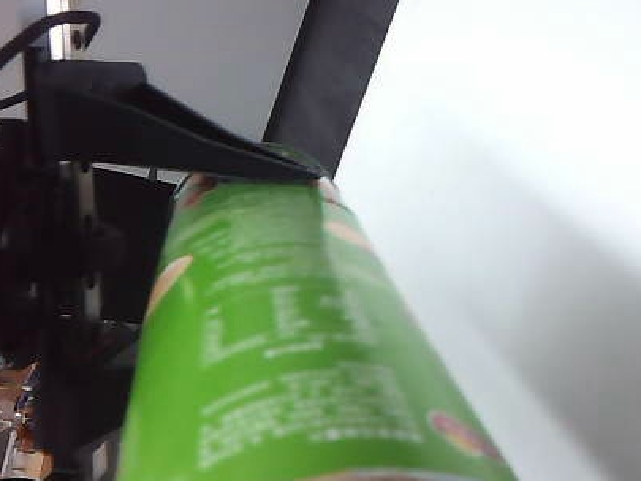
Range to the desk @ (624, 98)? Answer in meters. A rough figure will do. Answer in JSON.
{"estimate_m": 0.27}
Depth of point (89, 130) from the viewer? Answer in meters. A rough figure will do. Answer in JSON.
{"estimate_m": 0.21}
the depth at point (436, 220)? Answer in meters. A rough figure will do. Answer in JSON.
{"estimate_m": 0.39}
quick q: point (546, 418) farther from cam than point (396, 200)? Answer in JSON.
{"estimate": false}
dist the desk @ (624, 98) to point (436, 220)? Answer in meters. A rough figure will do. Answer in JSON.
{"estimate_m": 0.14}
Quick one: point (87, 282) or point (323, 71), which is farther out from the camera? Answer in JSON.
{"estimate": "point (323, 71)"}
